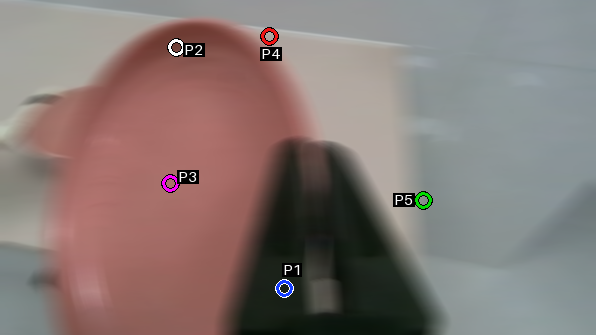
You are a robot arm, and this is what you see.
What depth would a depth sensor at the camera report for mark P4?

Around 745 millimeters

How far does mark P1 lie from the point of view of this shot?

Around 72 millimeters

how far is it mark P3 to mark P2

Around 64 millimeters

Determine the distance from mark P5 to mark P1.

Around 1050 millimeters

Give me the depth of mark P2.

Around 157 millimeters

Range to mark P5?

Around 1050 millimeters

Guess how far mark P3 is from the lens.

Around 167 millimeters

